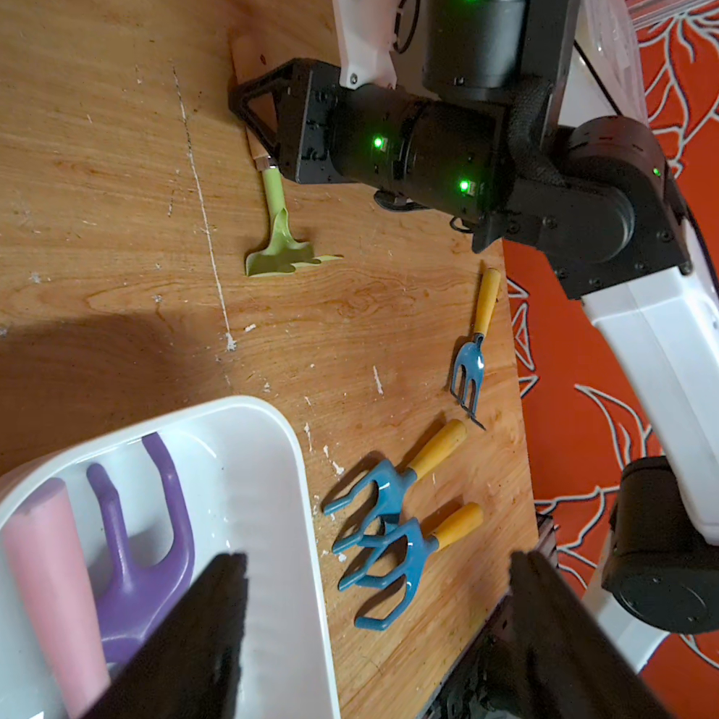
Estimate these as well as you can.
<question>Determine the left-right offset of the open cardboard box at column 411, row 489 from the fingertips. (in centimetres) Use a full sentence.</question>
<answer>The camera can't see the open cardboard box from here.</answer>
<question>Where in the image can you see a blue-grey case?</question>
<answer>I don't see a blue-grey case.</answer>
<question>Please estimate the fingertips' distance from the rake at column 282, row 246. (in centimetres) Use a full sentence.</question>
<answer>The rake at column 282, row 246 is located 30.6 centimetres from the end effector's fingertips.</answer>
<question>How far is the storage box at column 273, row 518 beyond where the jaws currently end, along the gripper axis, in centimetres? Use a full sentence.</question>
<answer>In the gripper's forward direction, the gap from the tips to the storage box at column 273, row 518 measures 14.4 centimetres.</answer>
